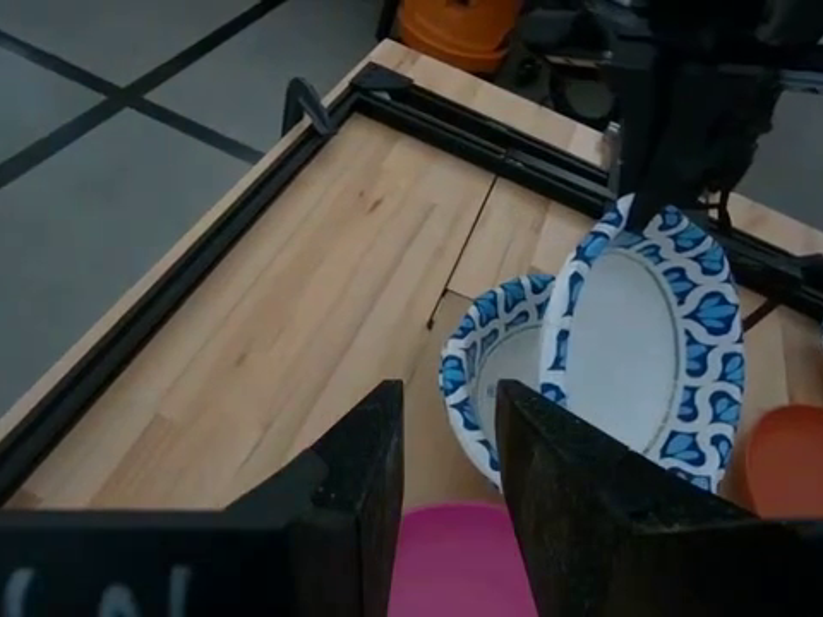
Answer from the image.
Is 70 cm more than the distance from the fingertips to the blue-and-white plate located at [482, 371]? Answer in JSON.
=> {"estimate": true}
